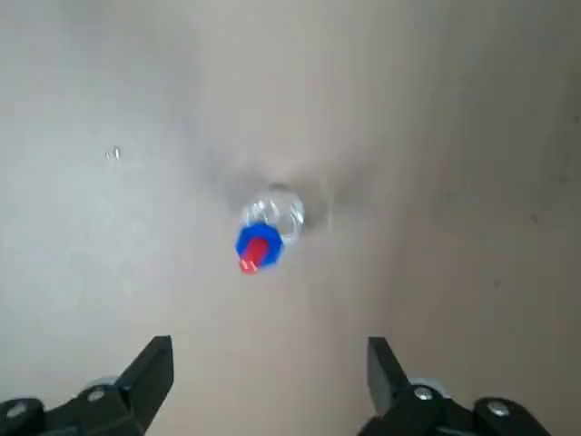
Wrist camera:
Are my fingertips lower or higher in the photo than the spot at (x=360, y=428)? Higher.
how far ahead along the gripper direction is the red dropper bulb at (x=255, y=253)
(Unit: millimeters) 102 mm.
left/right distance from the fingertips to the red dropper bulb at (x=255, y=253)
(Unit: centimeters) Left 1.8 cm.
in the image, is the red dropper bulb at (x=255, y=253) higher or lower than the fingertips Higher.
